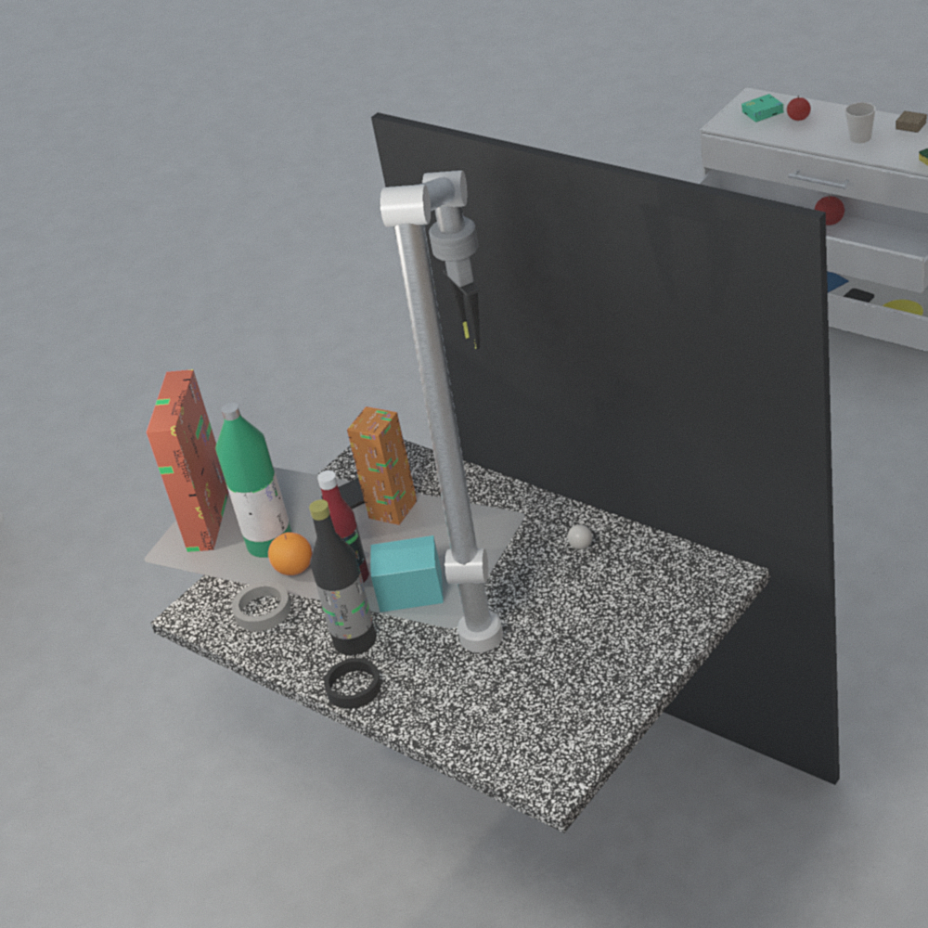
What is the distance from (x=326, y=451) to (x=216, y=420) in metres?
0.381

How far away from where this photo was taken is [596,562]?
9.717ft

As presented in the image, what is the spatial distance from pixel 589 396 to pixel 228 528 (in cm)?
71.9

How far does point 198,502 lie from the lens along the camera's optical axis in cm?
307.4

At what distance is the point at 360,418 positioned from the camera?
303.6cm

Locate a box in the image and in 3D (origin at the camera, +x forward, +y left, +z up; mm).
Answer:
(406, 573), at (2894, 97, -186)

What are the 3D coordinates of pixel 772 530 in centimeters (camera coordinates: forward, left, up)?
(311.1, -56.2, -12.1)

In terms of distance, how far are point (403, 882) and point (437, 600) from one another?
780 millimetres

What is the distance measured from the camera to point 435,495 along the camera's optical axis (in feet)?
10.411

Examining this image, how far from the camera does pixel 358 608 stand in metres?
2.822

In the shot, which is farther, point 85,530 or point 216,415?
point 216,415

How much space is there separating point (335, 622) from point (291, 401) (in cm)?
201.4

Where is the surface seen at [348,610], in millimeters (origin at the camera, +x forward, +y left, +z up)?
(2812, 190, -241)

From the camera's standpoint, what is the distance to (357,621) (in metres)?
2.834

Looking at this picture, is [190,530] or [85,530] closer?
[190,530]

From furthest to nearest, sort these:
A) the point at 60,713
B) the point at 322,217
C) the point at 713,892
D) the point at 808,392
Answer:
1. the point at 322,217
2. the point at 60,713
3. the point at 713,892
4. the point at 808,392

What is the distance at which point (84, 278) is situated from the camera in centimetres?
548.3

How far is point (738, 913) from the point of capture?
3246mm
